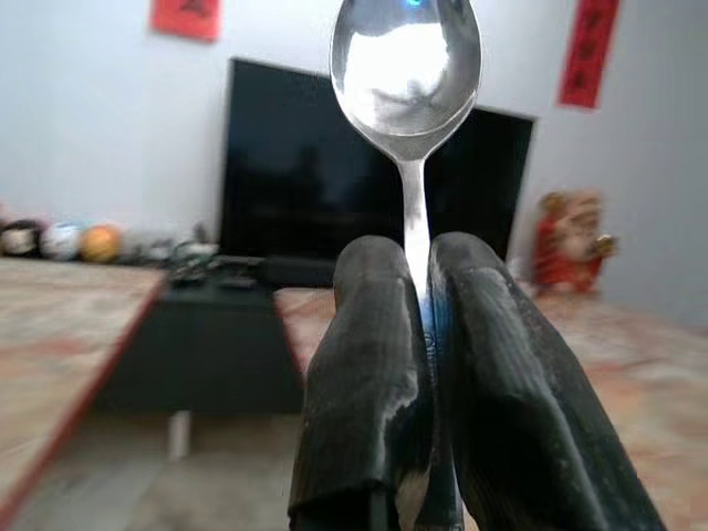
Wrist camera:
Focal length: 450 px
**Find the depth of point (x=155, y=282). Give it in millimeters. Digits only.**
821

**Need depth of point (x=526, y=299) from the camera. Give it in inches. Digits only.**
2.7

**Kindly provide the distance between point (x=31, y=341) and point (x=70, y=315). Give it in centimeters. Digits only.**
8.6

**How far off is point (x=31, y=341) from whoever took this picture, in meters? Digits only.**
0.513

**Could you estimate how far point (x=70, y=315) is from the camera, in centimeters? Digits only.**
59.7

